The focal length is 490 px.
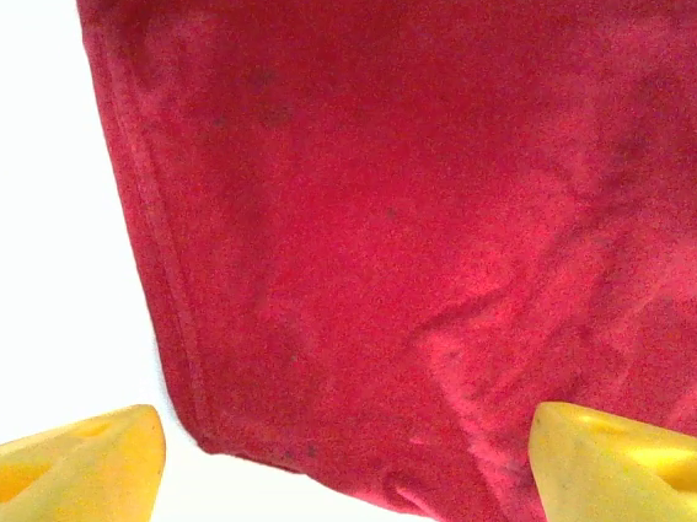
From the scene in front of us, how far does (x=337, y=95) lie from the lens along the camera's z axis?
0.588 ft

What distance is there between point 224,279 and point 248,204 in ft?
0.100

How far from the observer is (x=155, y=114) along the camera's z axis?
0.165m

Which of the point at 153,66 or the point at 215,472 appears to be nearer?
the point at 153,66

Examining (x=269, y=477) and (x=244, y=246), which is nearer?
(x=244, y=246)

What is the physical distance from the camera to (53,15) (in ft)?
0.496

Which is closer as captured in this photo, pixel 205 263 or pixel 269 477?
pixel 205 263

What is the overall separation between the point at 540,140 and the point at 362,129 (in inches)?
3.13

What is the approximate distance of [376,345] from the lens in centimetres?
21.2

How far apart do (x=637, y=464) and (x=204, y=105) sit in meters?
0.159

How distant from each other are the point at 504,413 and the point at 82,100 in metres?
0.217

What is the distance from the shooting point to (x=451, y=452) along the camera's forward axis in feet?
0.744

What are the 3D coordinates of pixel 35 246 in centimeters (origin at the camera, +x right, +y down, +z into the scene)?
(-11.1, -0.5, 16.8)

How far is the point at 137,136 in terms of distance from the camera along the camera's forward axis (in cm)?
16.5

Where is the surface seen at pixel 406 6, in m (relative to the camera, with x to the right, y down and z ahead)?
(0.022, -0.095, 0.178)

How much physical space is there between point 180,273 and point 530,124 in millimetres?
155

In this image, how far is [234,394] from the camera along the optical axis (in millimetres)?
198

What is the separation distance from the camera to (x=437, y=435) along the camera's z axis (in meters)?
0.222

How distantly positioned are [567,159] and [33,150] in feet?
0.687

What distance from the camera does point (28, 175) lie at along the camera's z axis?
0.530 ft

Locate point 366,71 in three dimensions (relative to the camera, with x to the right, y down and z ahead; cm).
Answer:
(0.7, -7.1, 18.0)
